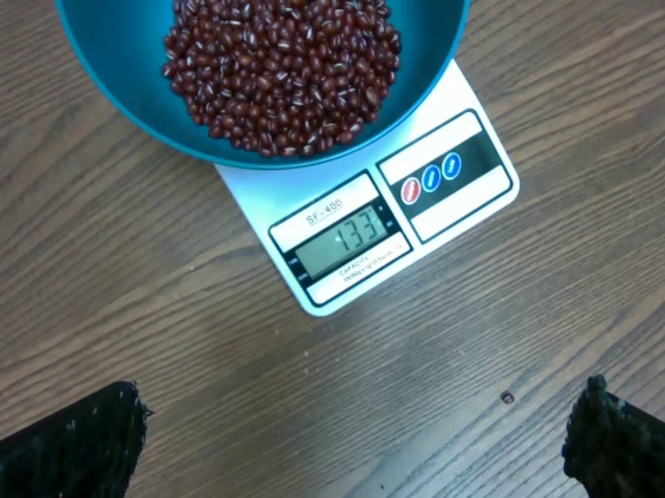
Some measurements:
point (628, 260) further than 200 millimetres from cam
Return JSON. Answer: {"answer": true}
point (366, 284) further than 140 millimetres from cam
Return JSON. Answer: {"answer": true}
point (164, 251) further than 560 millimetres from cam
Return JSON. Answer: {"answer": false}
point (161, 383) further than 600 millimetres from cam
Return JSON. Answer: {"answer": false}
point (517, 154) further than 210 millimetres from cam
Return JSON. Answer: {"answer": true}
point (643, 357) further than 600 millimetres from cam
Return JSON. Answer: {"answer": false}
